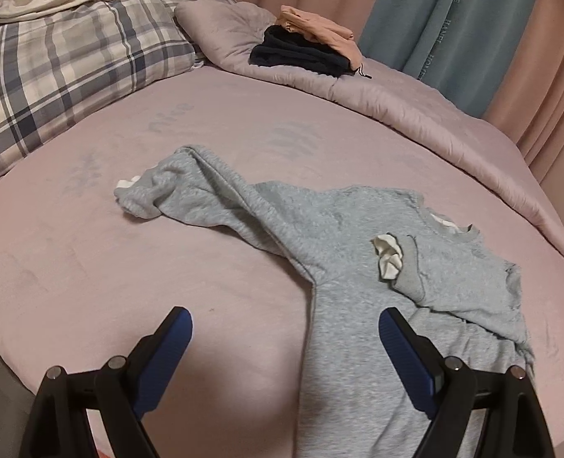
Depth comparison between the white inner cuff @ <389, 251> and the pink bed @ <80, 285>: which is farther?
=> the white inner cuff
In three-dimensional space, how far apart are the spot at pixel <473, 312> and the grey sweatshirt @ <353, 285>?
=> ~18.3 centimetres
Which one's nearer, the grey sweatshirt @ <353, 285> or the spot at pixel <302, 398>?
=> the spot at pixel <302, 398>
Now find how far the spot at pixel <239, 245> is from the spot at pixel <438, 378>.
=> ~22.1 centimetres
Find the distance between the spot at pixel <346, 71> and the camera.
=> ~60.4 centimetres
